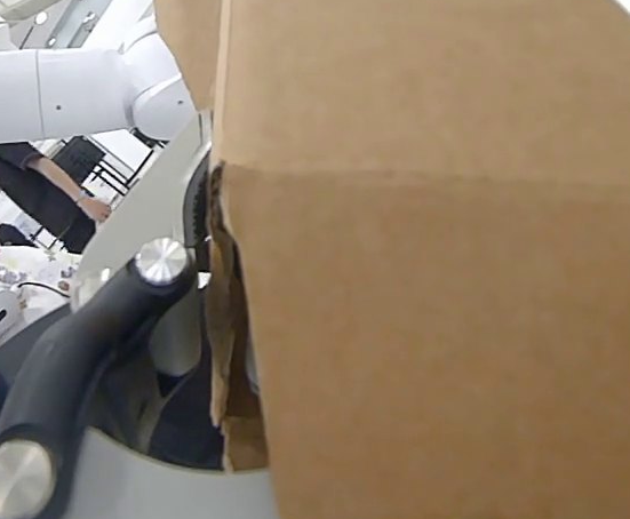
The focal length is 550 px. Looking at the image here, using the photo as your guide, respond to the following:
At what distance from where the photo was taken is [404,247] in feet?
0.228

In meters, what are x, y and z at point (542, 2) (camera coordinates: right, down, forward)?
(0.044, -0.048, 0.101)

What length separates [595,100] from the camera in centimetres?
8.5

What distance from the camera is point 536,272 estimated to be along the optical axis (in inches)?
2.80

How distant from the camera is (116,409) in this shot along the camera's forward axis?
0.246 ft

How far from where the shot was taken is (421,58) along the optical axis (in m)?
0.087

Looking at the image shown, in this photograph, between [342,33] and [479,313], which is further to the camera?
[342,33]

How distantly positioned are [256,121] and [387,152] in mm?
19

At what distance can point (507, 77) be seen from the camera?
0.086 m

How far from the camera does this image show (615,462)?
0.069 metres

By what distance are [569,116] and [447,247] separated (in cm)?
3.2

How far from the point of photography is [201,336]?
0.088m

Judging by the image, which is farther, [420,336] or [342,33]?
[342,33]

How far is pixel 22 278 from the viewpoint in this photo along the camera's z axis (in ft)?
3.407

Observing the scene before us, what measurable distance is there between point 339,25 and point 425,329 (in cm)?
5.4

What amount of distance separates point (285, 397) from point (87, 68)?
20.05 inches

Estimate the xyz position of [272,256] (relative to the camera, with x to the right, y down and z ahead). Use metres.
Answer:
(-0.005, 0.000, 0.067)

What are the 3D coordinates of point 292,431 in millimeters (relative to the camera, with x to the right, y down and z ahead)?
(-3, 18, 65)

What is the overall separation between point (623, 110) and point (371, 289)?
0.166 feet

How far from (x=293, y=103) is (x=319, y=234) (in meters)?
0.022
